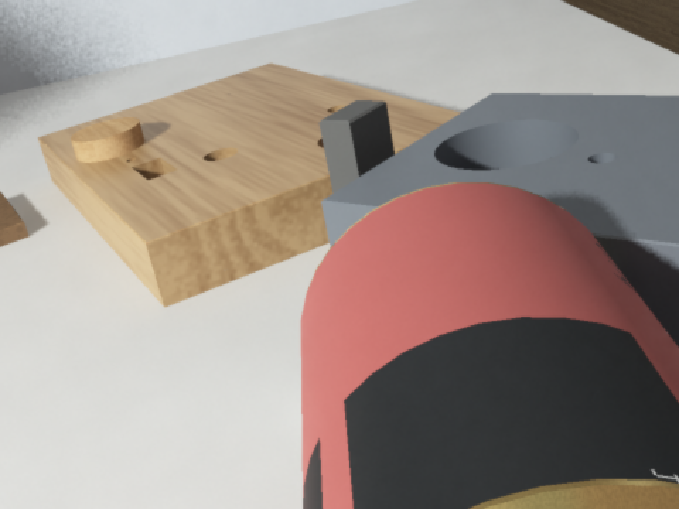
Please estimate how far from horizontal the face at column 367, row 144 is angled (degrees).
90
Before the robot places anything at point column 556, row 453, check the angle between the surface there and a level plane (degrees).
2
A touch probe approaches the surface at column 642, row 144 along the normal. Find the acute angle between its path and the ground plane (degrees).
90
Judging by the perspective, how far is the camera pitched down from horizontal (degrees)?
25
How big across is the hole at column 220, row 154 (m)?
0.016
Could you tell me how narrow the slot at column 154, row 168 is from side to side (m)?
0.015
